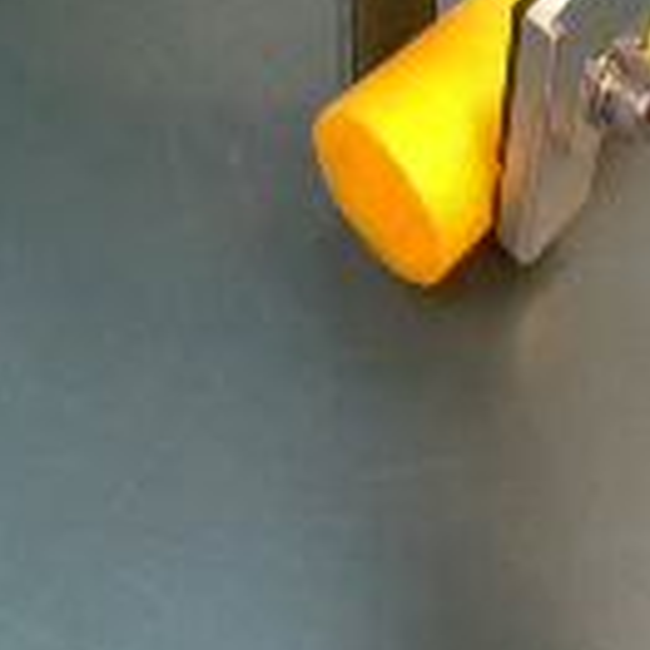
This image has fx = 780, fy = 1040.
Question: So how far away from us is the spot at (617, 186) in this picture?
Answer: 15.2 cm

Question: Tell me which of the spot at (240, 71) and the spot at (488, 310) is more distant from the lens.
Answer: the spot at (240, 71)

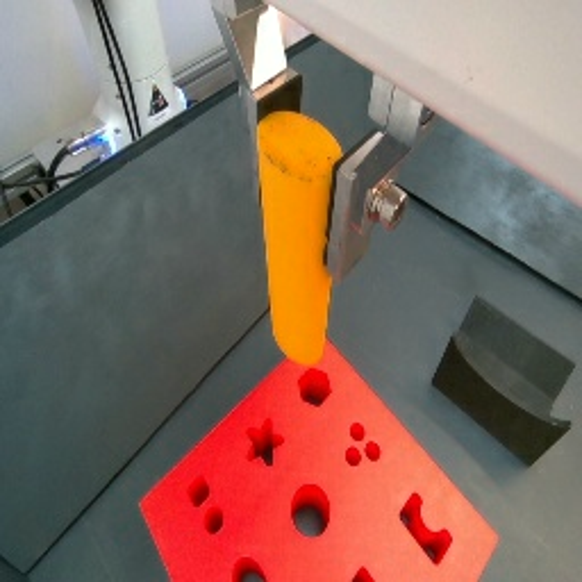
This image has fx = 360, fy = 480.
Question: So how far away from us is the spot at (126, 353) in this picture?
Answer: 39.3 cm

Question: Tell me which of the spot at (253, 464) and the spot at (248, 385) is more distant from the lens.
Answer: the spot at (248, 385)

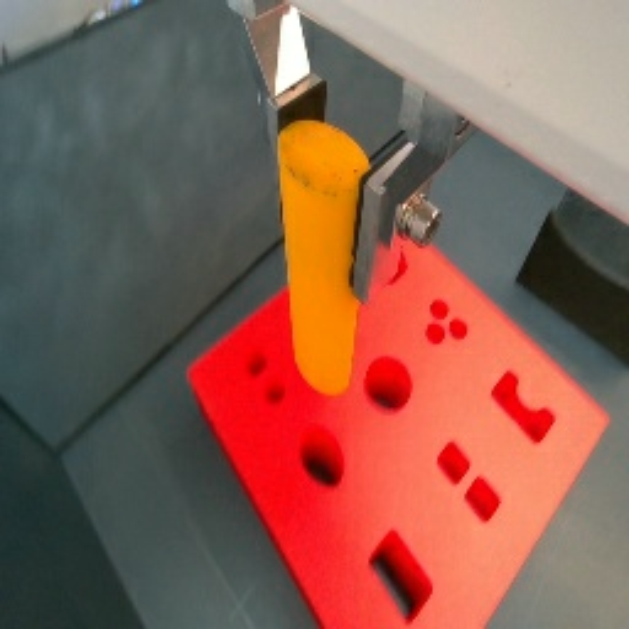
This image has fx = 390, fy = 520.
Question: So how far away from us is the spot at (455, 470) in this picture?
Answer: 28.5 cm

Question: Tell me which of the spot at (404, 357) and the spot at (416, 222) is more distant from the lens.
Answer: the spot at (404, 357)

